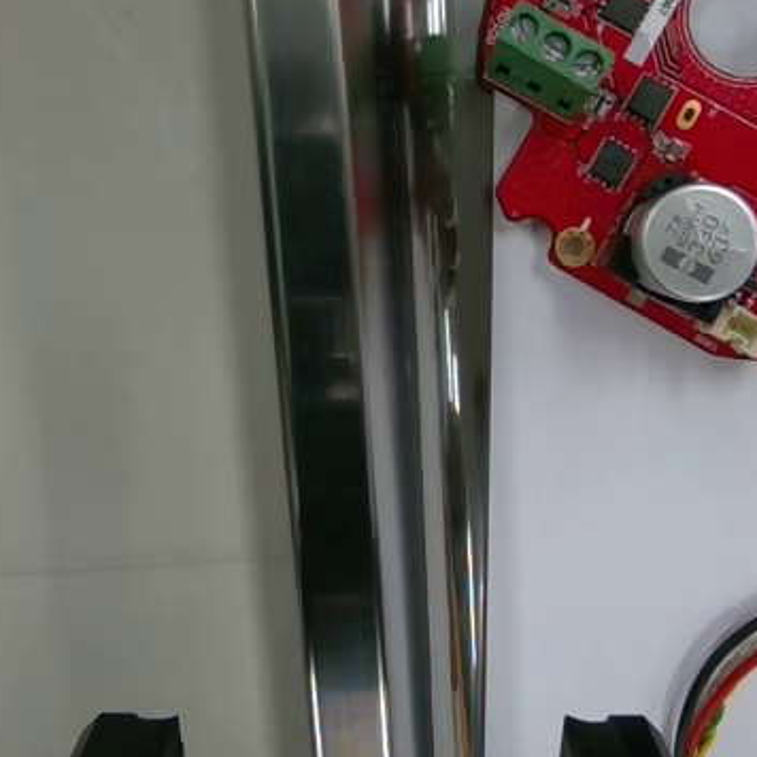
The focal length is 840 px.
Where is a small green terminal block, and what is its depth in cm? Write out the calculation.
Position in the image: (536, 58)
Opposite edges: (497, 34), (594, 91)
Size in pixels = √((594 - 497)² + (91 - 34)²) = 113 px
True size ≈ 1.5 cm
Distance from the camera = focal length × true size / size in pixels = 840 × 1.5 / 113 = 11.2 cm
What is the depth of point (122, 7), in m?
0.126
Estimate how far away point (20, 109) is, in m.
0.128
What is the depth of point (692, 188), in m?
0.110
